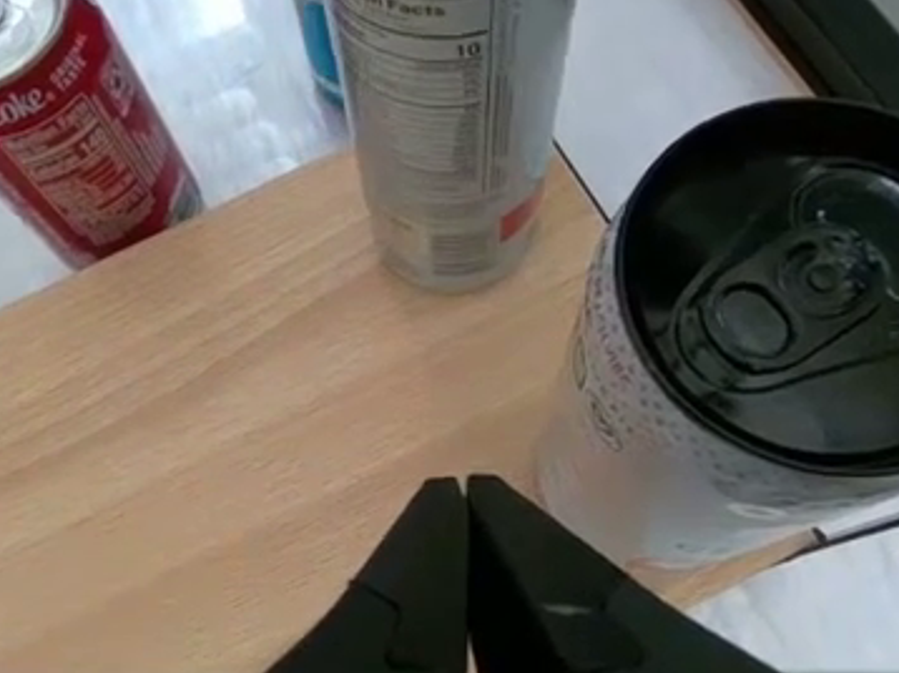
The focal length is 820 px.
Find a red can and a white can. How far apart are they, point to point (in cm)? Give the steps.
Red can: pixel (28, 94), depth: about 23.6 cm
White can: pixel (817, 325), depth: about 11.1 cm
Offset in the image plane: about 18.0 cm
Depth offset = 23.6 - 11.1 = 12.5 cm
Total distance = sqrt(offset in the image plane^2 + depth offset^2) = sqrt(18.0^2 + 12.5^2) = 21.9 cm
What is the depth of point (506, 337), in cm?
27.4
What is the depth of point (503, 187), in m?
0.222
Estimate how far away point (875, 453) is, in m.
0.107
